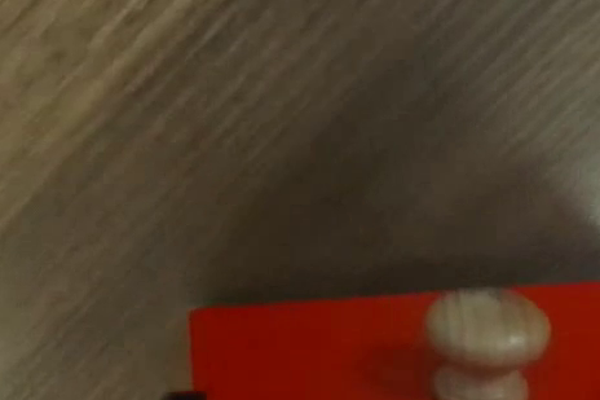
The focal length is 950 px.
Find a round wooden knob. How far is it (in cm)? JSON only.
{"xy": [485, 322], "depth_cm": 18.0}
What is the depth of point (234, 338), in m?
0.211
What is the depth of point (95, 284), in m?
0.227
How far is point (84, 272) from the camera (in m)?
0.225
